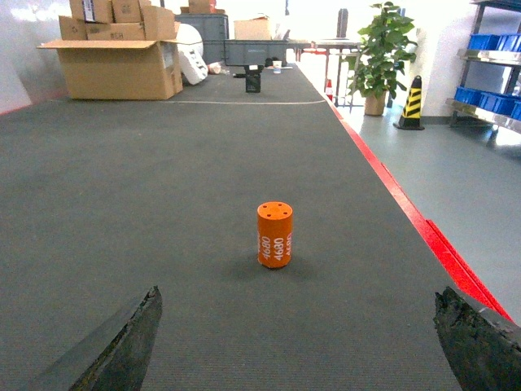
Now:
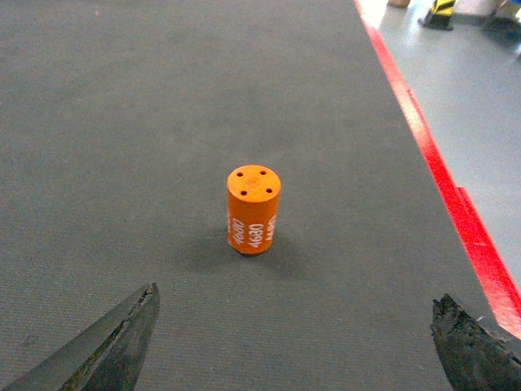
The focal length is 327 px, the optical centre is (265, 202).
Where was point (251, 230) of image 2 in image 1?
[275, 244]
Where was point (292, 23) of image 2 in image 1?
[287, 128]
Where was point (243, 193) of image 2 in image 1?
[268, 215]
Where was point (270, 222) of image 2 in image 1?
[288, 238]
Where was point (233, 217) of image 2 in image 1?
[262, 235]
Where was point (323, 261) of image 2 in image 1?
[329, 268]
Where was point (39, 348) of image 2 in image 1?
hidden
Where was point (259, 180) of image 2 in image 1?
[277, 208]
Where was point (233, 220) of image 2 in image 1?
[262, 238]
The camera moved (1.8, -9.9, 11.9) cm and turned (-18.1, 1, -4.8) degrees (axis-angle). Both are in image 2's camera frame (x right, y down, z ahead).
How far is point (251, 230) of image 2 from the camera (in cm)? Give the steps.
In image 1: (275, 244)
Lens distortion: small
Corrected for the turn = (275, 244) rotated by (18.1, -1, 4.8) degrees = (270, 140)
Disparity in y = 140 - 230 = -90 px
Pixels from centre = 140 - 202 = -62 px
Depth = (focal length * move down - pixels from centre * move ahead) / disparity = (327 * (-9.9) - (-62) * 11.9) / (-90) = (-3237.3 - (-737.8)) / (-90) = -2499.5 / (-90) = 27.8 cm
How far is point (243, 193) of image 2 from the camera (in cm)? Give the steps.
In image 1: (268, 215)
Lens distortion: small
Corrected for the turn = (268, 215) rotated by (18.1, -1, 4.8) degrees = (266, 109)
Disparity in y = 109 - 193 = -84 px
Pixels from centre = 109 - 202 = -93 px
Depth = (focal length * move down - pixels from centre * move ahead) / disparity = (327 * (-9.9) - (-93) * 11.9) / (-84) = (-3237.3 - (-1106.7)) / (-84) = -2130.6 / (-84) = 25.4 cm
